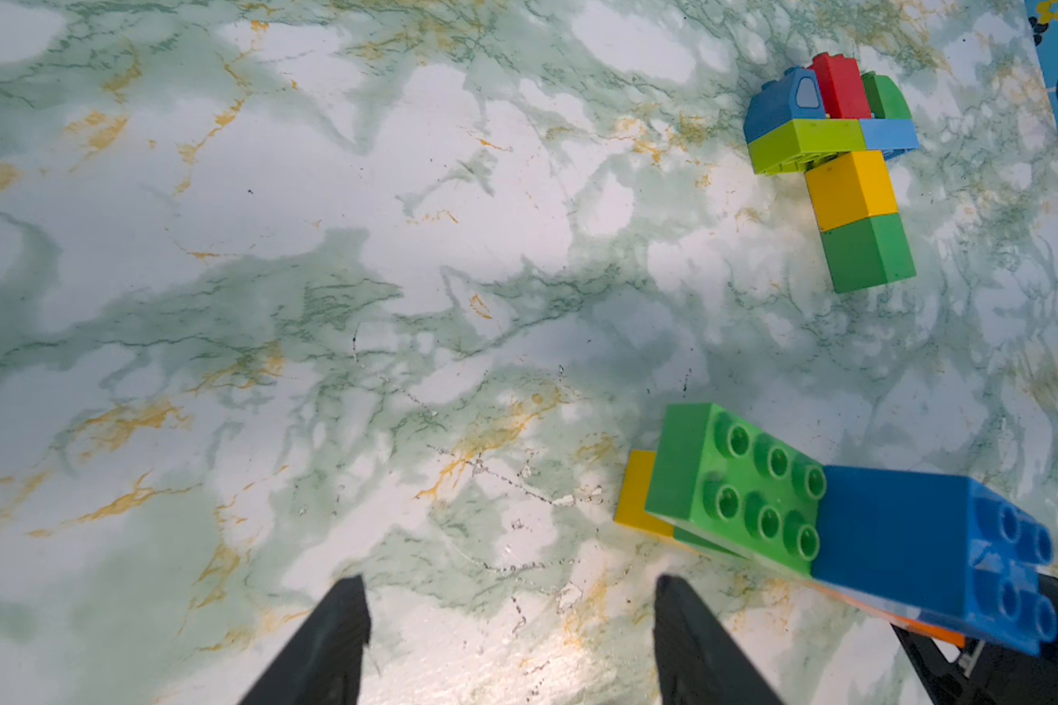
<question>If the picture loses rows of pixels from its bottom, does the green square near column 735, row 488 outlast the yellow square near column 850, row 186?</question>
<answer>no</answer>
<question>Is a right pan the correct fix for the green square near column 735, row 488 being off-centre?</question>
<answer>yes</answer>
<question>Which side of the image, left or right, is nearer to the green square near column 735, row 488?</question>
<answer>right</answer>
